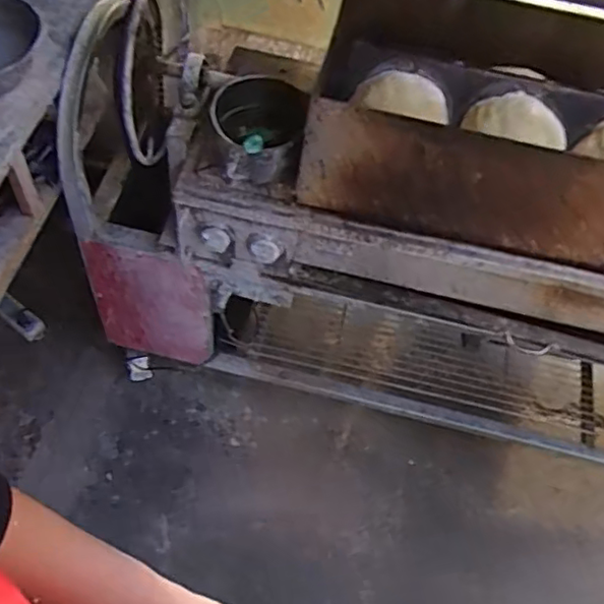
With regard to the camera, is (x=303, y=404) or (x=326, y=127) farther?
(x=303, y=404)

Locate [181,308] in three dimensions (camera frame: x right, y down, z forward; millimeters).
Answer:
(-222, 12, 1177)

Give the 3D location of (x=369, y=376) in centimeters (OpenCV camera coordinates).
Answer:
(14.7, 16.4, 142.6)

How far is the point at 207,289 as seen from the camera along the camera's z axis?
1132 mm

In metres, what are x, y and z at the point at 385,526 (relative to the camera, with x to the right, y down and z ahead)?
(0.178, 0.477, 1.374)

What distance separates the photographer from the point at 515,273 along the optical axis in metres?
0.964

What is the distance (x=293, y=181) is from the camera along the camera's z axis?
0.934 metres

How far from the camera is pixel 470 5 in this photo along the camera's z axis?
0.959 m

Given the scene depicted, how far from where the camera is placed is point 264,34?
120.7 cm

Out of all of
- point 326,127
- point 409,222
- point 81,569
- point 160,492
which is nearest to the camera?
point 81,569

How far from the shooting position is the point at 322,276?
1.022 meters

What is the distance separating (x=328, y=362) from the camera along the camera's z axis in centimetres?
142.2

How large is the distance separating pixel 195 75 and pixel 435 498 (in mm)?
993

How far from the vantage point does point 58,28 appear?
3.055 feet

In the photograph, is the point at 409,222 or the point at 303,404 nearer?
the point at 409,222

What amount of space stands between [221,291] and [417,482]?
65.3cm

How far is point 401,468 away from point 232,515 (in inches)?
15.17

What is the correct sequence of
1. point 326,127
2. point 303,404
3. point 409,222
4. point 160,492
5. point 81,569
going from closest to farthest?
point 81,569, point 326,127, point 409,222, point 160,492, point 303,404

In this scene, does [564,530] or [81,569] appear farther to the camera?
[564,530]

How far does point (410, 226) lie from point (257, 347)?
0.541 meters

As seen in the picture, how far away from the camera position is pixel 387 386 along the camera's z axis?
1416 mm

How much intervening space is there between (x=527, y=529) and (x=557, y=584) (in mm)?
119

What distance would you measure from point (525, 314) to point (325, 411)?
58.9cm
